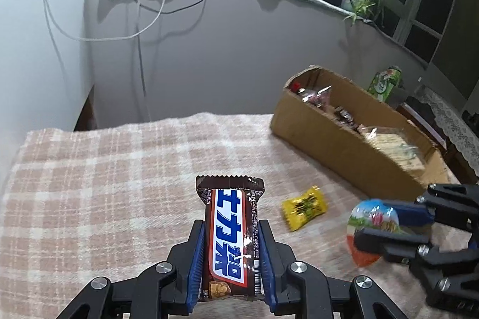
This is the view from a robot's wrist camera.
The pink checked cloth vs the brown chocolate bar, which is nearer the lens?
The brown chocolate bar.
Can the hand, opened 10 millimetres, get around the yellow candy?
No.
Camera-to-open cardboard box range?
209 millimetres.
